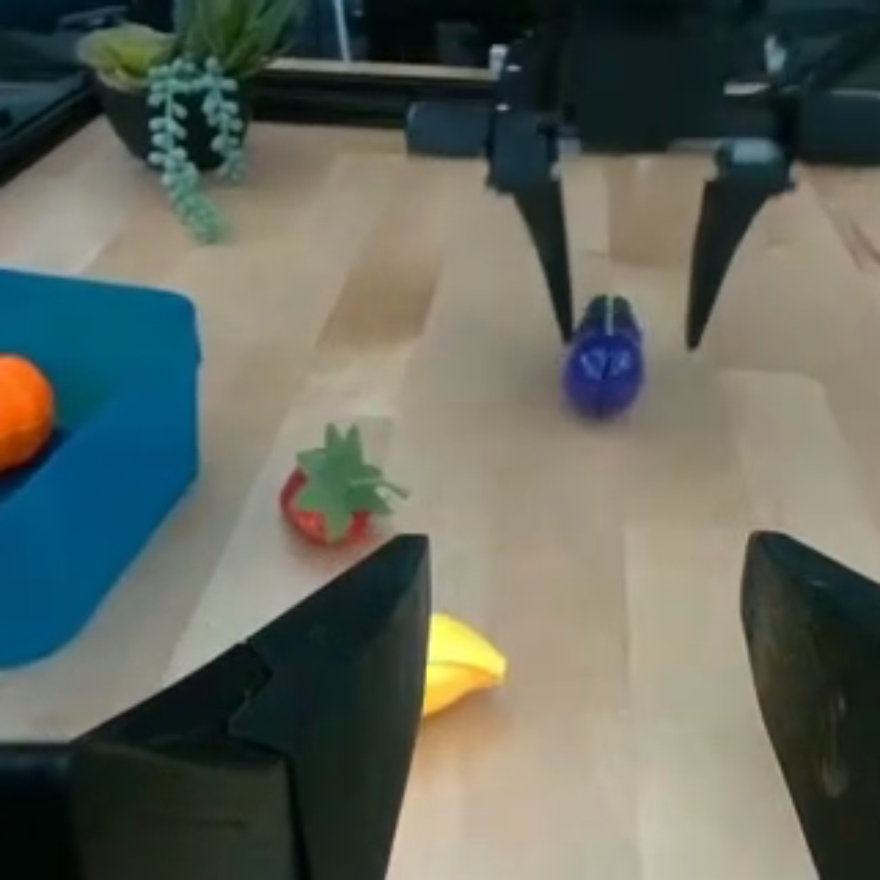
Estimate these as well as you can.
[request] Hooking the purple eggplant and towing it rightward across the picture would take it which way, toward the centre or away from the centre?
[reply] away from the centre
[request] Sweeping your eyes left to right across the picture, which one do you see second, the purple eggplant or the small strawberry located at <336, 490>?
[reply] the purple eggplant
